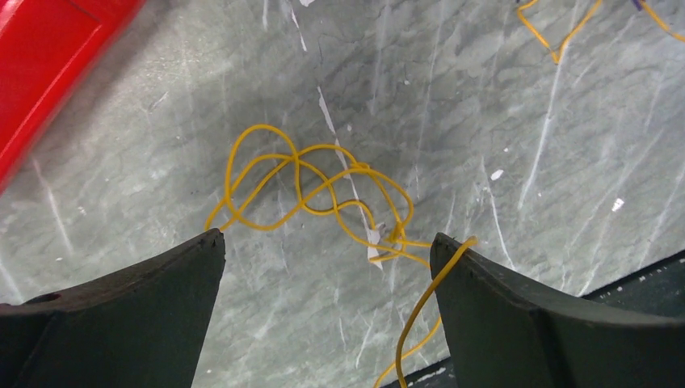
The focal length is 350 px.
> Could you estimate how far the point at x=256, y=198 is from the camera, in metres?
Roughly 0.180m
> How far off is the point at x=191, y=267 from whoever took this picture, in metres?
Roughly 0.114m
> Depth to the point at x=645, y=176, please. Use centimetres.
Roughly 23.7cm
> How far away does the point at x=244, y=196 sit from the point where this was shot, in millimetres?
Roughly 178mm
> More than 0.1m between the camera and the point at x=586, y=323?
No
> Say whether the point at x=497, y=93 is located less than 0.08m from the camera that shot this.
No
